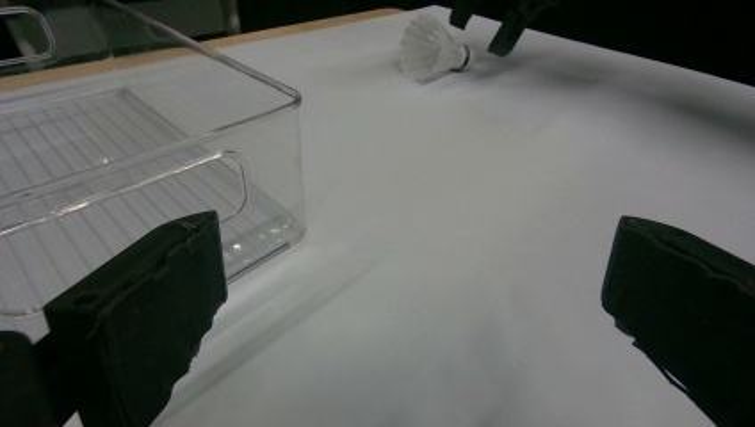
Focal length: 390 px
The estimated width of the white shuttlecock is 59 millimeters.
